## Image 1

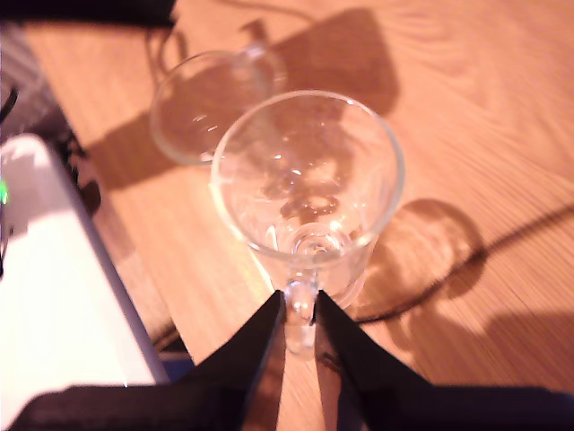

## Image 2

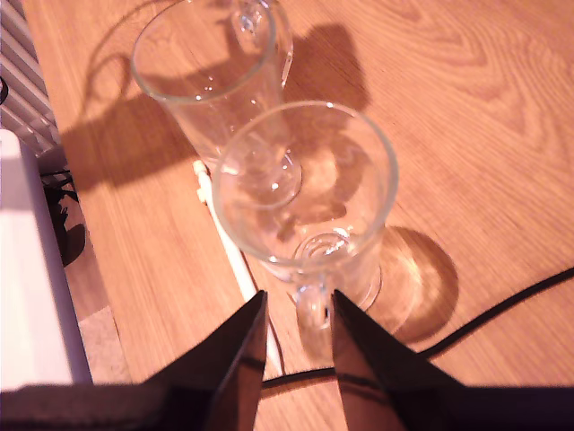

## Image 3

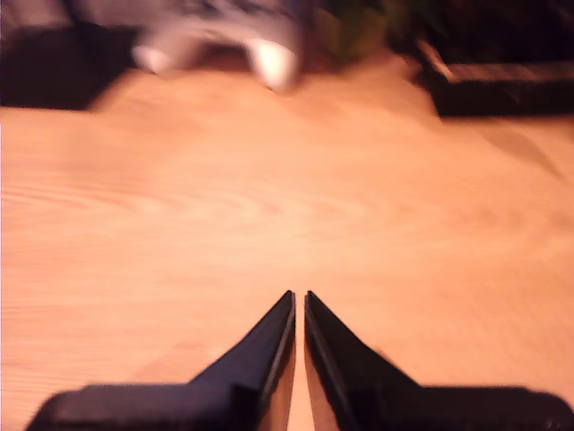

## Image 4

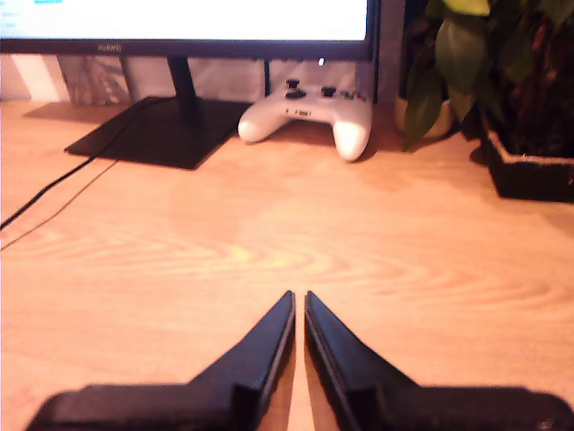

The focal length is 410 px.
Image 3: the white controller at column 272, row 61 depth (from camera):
0.371 m
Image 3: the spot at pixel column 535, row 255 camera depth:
0.232 m
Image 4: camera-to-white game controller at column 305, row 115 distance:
0.459 m
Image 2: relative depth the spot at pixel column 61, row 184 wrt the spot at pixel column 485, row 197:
1.021 m
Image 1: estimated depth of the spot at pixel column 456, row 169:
0.285 m
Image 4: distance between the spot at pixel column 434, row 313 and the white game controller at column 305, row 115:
0.273 m
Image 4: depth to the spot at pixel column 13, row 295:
0.308 m
